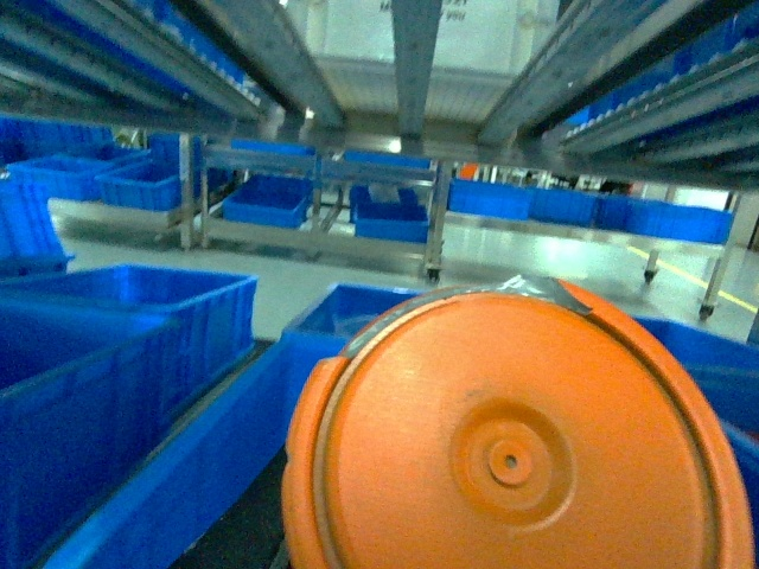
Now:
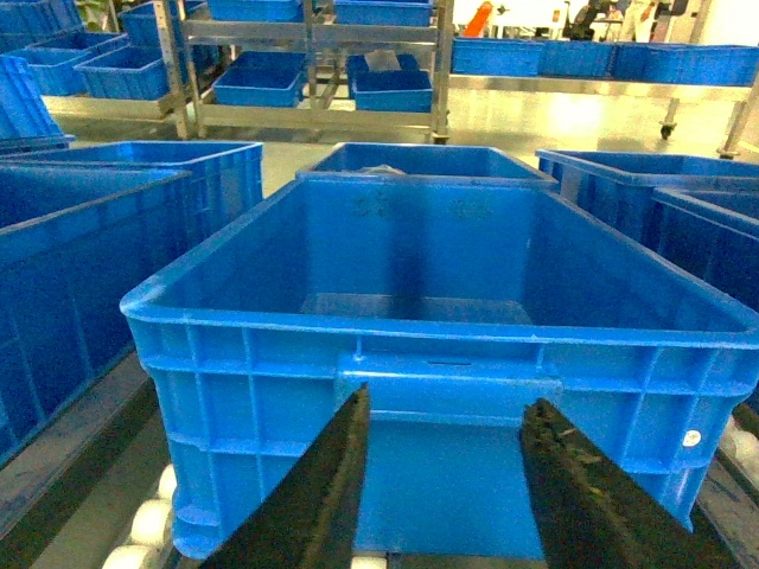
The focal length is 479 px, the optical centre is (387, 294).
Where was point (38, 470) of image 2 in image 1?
out of view
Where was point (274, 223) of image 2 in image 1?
[249, 402]
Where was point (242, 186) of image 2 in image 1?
[231, 322]
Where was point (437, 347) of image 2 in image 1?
out of view
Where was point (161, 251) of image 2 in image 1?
[131, 407]
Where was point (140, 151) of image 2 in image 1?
[137, 274]
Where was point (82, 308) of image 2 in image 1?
[24, 489]
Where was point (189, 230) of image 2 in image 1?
[166, 379]
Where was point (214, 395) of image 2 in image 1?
out of view
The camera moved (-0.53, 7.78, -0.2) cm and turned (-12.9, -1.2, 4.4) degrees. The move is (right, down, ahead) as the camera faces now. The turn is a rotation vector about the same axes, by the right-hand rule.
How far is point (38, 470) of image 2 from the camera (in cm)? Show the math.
Match in image 1: out of view, so can't triangulate
Estimated depth ≈ 32.0 cm
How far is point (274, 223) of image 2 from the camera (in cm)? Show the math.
Match in image 1: (249, 402)
Lens distortion: small
Corrected for the turn = (249, 402) rotated by (12.9, 1.2, -4.4) degrees = (268, 302)
Shift in y = 302 - 223 = 79 px
Pixels from centre = 302 - 294 = 8 px
Depth = (focal length · move down - pixels from centre · move ahead) / shift = (479 · 7.78 - 8 · (-0.2)) / 79 = (3726.62 - (-1.6)) / 79 = 3728.22 / 79 = 47.2 cm
